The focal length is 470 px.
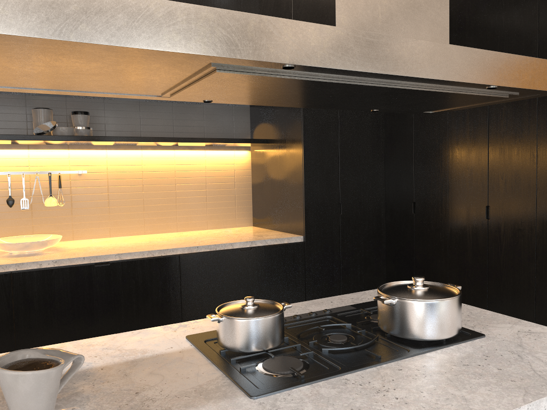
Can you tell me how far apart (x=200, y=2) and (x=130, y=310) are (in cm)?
229

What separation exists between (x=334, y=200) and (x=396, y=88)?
291cm

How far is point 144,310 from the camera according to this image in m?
3.40

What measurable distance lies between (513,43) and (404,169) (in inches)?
52.2

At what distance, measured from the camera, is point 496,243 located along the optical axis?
3403 mm

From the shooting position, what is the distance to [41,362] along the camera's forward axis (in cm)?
109

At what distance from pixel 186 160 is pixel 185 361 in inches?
132

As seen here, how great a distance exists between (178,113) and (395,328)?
3513mm

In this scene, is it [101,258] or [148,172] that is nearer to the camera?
[101,258]

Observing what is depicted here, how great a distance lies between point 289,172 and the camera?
418cm

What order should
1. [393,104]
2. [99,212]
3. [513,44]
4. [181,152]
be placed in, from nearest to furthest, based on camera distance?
1. [393,104]
2. [513,44]
3. [99,212]
4. [181,152]

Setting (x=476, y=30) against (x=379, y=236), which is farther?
(x=379, y=236)

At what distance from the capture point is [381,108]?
1.62m

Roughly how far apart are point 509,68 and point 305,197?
2.73 metres

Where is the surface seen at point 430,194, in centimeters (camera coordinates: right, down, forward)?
(130, -9, 392)

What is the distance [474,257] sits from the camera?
3.58 metres

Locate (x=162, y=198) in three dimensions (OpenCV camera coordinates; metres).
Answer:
(-1.04, -0.06, 4.44)

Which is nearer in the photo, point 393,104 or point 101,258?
point 393,104

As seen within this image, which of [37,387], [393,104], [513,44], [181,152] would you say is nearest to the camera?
[37,387]

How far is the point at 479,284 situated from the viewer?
140 inches

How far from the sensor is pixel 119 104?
422 cm

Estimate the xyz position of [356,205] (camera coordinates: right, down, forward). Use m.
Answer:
(0.75, 0.01, 4.26)

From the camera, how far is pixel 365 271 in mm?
4338
